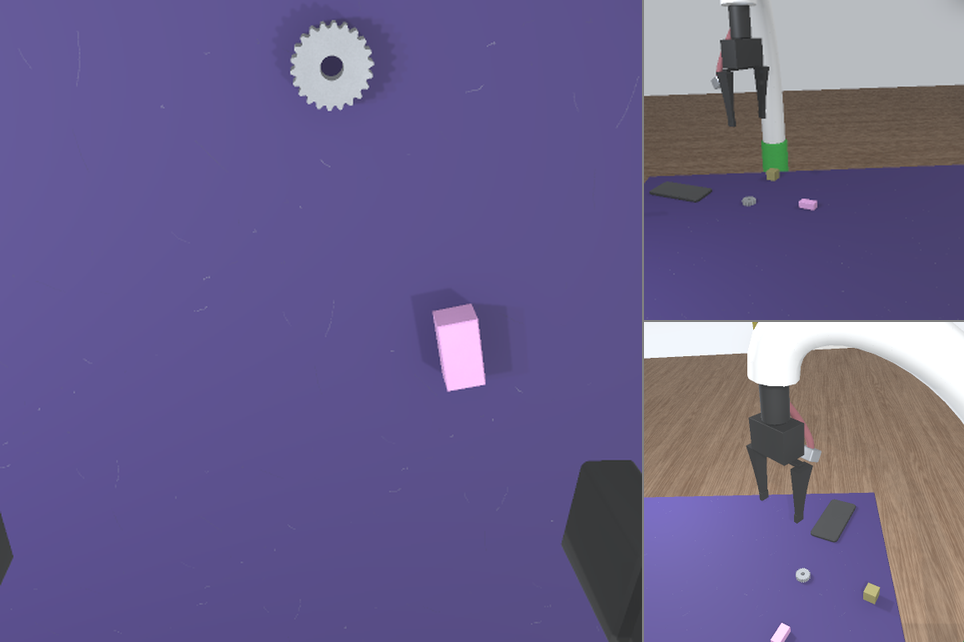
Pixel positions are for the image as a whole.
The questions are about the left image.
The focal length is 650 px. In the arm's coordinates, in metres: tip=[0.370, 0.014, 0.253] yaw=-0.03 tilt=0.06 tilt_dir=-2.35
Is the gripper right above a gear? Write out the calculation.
Gear: at (337, 47)
Going straight down, the gripper lands at: (303, 136)
Gap right in the image: about 0.014 m
Gap up in the image: about 0.037 m
Image right, in the arm's axes = (cos(yaw), sin(yaw)) = (cos(-0.03), sin(-0.03)) = (1.000, -0.030)
Image up, in the arm's axes = (-sin(yaw), cos(yaw)) = (0.030, 1.000)
Move = gap right * image right + gap up * image up = 0.014 * (1.000, -0.030) + 0.037 * (0.030, 1.000) = (0.015, 0.037) m
New position = tip + move = (0.370, 0.014) + (0.015, 0.037) = (0.385, 0.051) m
Distance to move = sqrt(0.015^2 + 0.037^2) = 0.040 m
Lined up (within 0.02 m)? 0.040 >= 0.02, so no
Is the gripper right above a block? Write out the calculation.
Block: at (459, 347)
Going straight down, the gripper lands at: (303, 136)
Gap right in the image: about 0.077 m
Gap up in the image: about -0.101 m
Image right, in the arm's axes = (cos(yaw), sin(yaw)) = (cos(-0.03), sin(-0.03)) = (1.000, -0.030)
Image up, in the arm's axes = (-sin(yaw), cos(yaw)) = (0.030, 1.000)
Move = gap right * image right + gap up * image up = 0.077 * (1.000, -0.030) + (-0.101) * (0.030, 1.000) = (0.074, -0.103) m
New position = tip + move = (0.370, 0.014) + (0.074, -0.103) = (0.444, -0.089) m
Distance to move = sqrt(0.074^2 + (-0.103)^2) = 0.127 m
Lined up (within 0.02 m)? 0.127 >= 0.02, so no
